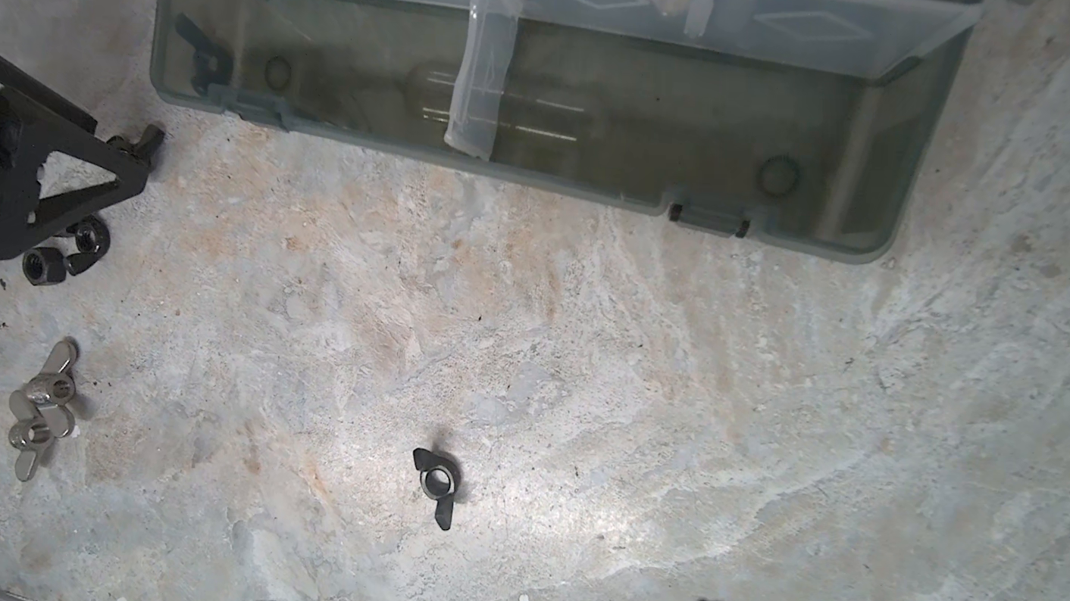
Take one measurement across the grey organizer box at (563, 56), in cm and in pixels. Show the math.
Actual size ≈ 30.2 cm
Edges: (154, 56), (960, 56)
Apparent size = 960 - 154 = 806 px
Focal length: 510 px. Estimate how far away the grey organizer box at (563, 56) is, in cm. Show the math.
Depth = focal length · actual size / apparent size = 510 · 30.2 / 806 = 19.1 cm
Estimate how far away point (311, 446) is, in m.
0.286
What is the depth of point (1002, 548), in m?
0.203
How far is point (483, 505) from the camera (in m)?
0.262
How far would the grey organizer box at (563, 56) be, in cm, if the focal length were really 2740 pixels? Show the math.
Depth = focal length · actual size / apparent size = 2740 · 30.2 / 806 = 102.7 cm
